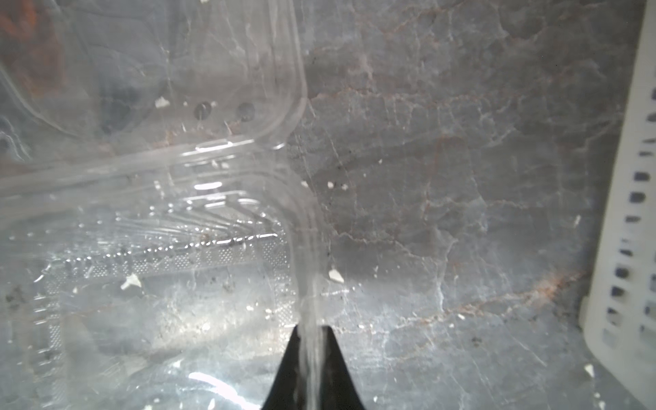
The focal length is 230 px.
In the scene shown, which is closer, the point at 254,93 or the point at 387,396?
the point at 254,93

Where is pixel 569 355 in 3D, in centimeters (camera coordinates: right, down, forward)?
(14.8, 8.1, 13.3)

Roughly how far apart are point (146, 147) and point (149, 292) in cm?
7.2

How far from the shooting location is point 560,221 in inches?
4.88

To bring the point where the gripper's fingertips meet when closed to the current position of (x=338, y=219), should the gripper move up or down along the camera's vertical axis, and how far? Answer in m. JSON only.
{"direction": "up", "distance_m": 0.044}

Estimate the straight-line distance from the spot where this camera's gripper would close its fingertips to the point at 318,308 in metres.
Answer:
0.032

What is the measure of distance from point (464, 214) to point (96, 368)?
0.217m

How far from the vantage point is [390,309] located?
0.420 ft

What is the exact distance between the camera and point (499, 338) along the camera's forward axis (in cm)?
13.1

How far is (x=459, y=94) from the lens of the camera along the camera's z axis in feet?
0.379

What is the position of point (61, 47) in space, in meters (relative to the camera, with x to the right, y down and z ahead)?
(-0.121, -0.070, 0.109)

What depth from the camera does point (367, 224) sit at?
0.122m

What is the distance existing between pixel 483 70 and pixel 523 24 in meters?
0.027

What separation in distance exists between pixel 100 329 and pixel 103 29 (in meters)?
0.143

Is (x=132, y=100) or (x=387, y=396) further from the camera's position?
(x=387, y=396)

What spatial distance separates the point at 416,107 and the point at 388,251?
2.78 inches

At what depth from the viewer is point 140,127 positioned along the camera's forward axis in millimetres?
114

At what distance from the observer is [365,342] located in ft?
0.426

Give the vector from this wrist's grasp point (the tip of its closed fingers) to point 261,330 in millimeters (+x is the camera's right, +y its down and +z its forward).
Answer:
(-31, 14, 32)

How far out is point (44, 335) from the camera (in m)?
0.125

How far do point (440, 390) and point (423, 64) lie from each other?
16.9 cm

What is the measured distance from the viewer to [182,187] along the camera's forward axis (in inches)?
4.63

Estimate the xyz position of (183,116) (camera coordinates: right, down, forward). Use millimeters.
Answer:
(-65, -41, 114)

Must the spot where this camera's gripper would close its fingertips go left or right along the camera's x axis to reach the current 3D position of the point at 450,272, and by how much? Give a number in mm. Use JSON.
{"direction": "right", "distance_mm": 73}
